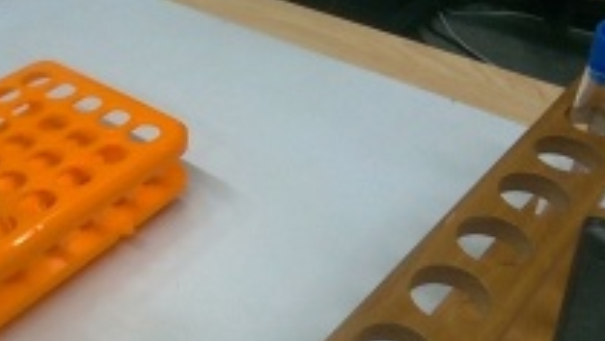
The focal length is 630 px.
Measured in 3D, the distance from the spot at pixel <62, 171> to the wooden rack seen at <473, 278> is 18.7 centimetres.
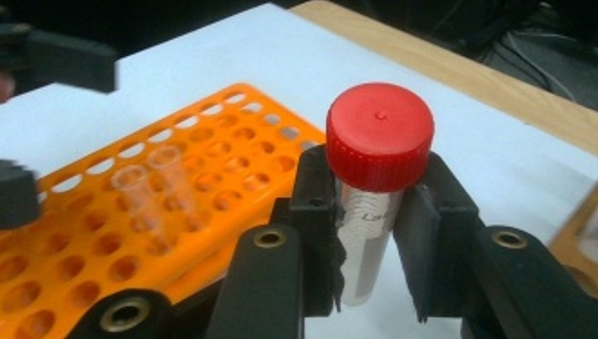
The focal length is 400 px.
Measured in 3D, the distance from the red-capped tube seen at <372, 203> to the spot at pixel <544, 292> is 3.4 centimetres.
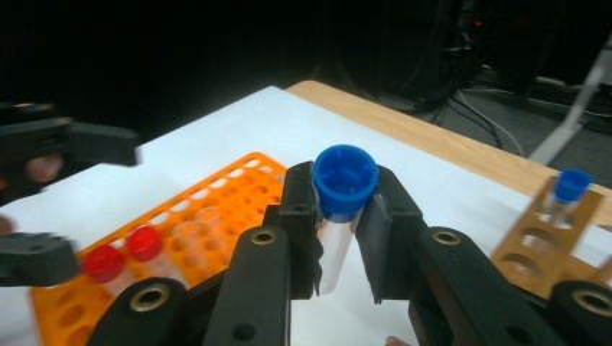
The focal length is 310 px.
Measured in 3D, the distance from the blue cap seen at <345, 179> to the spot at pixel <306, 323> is 21.6 centimetres.
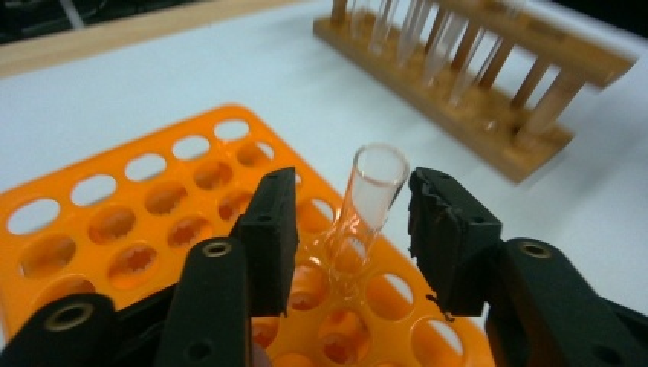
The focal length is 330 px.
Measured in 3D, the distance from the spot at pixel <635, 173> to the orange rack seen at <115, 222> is 33.7 centimetres.
